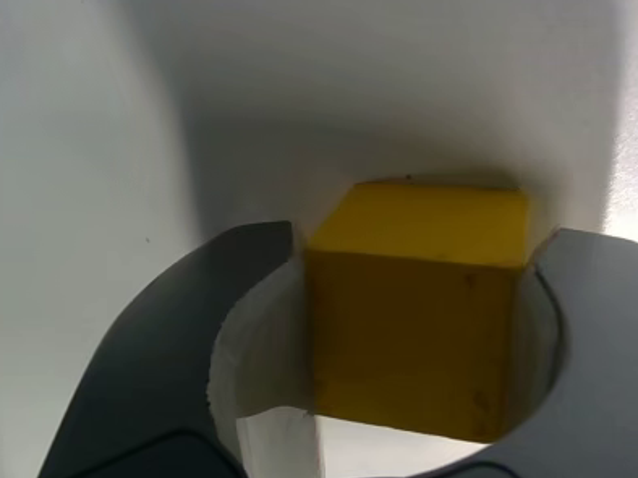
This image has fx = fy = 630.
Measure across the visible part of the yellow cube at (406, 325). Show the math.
Actual size ≈ 5.2 cm
Opposite edges: (393, 428), (425, 184)
Apparent size = √((425 - 393)² + (428 - 184)²) = 246 px
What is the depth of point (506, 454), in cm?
6.4
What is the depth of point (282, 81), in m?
0.137
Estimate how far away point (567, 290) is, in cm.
8.7
